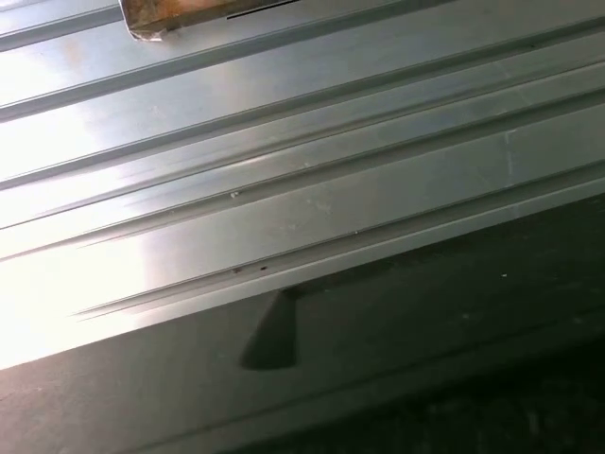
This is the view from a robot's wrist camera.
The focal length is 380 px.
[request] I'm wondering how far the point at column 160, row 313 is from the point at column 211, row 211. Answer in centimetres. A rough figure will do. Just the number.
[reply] 6
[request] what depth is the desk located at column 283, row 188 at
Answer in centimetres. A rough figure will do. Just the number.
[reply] 21
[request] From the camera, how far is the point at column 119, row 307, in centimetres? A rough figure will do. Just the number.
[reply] 20
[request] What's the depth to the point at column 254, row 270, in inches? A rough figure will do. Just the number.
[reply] 8
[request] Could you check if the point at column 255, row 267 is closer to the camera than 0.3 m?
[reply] Yes
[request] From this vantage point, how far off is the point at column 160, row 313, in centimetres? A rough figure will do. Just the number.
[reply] 20
